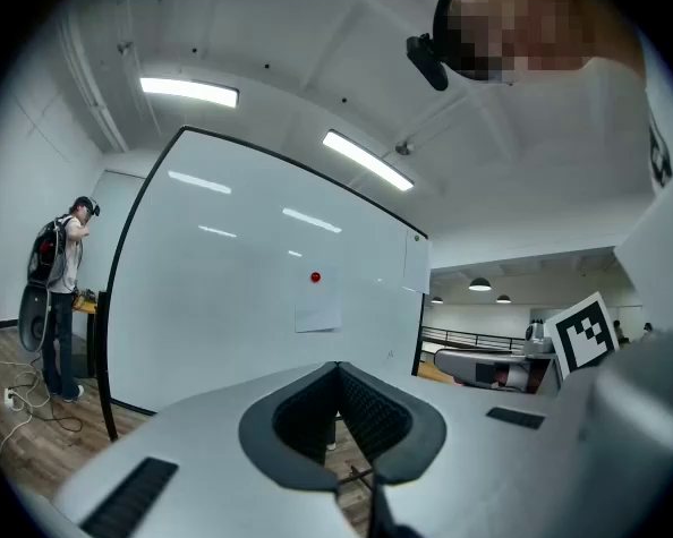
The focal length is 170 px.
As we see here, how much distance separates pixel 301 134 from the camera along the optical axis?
2.054 meters

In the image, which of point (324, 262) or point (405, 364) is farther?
point (405, 364)

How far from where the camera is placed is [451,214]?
2.613 metres

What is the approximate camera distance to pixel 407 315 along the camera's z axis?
719 millimetres

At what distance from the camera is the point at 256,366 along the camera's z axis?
1.350ft

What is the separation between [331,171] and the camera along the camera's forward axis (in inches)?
102.34

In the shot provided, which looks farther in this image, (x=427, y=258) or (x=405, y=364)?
(x=427, y=258)

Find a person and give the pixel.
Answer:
(61, 293)

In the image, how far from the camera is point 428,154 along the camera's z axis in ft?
5.904

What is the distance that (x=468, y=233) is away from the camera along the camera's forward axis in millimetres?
2381

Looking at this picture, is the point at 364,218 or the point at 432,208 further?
the point at 432,208

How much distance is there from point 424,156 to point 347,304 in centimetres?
229.3

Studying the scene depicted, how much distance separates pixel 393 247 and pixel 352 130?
84.42 inches

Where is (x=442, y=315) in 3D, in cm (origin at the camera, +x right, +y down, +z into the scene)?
(324.6, 140.9, 459.4)

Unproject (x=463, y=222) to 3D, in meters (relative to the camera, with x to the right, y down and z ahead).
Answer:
(2.151, -0.814, 2.444)

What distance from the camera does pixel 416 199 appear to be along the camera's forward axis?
9.198 feet

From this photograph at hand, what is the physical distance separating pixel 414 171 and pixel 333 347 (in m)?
2.531

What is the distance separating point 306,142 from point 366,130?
86.1 centimetres
